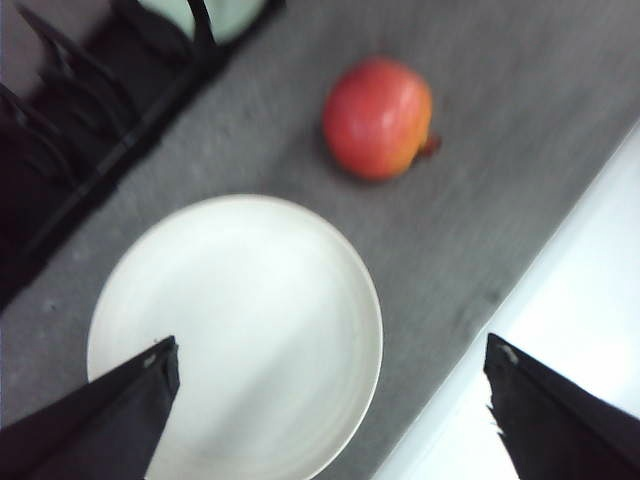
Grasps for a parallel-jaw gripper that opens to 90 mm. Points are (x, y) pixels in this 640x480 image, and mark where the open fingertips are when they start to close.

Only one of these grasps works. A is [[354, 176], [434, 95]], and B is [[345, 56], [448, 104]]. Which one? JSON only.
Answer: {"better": "A", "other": "slips"}

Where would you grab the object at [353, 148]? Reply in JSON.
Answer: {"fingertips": [[314, 119], [436, 124]]}

